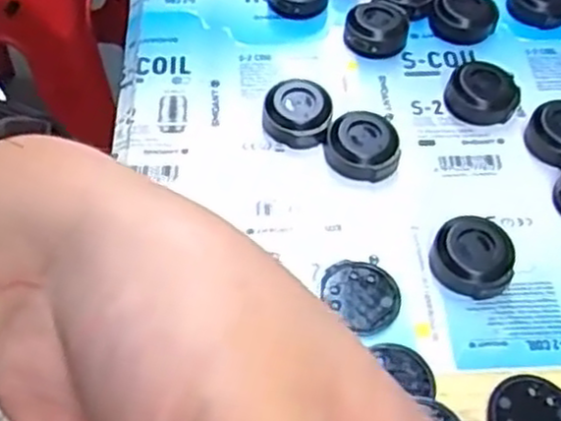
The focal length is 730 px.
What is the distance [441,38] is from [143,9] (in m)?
0.146

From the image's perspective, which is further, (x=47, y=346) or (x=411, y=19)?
(x=411, y=19)

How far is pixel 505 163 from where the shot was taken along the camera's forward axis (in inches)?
12.15

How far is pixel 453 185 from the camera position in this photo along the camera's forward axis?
0.300m

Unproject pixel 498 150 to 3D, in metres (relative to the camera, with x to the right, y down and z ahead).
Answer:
(0.094, -0.026, 0.314)

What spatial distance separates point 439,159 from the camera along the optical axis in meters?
0.309

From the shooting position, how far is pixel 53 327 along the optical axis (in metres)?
0.123

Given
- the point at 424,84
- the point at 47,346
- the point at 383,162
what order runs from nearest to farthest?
the point at 47,346
the point at 383,162
the point at 424,84

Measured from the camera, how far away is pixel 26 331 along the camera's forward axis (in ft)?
0.416

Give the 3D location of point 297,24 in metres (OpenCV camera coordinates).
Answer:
(0.008, -0.092, 0.363)

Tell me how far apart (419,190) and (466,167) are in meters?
0.025

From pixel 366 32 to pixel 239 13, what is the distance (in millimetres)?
67

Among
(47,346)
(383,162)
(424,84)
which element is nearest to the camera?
(47,346)

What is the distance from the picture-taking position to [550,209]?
0.293 meters

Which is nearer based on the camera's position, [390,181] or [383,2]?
[390,181]

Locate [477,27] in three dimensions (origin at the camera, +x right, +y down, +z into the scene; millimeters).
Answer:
(95, -88, 350)

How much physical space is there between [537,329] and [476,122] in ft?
0.334

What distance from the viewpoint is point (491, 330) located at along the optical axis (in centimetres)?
26.2

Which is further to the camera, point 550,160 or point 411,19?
point 411,19

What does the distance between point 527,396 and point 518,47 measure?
0.177m

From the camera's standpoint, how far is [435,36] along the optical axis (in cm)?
35.3

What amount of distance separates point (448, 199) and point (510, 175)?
1.23 inches

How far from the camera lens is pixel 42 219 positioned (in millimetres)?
132
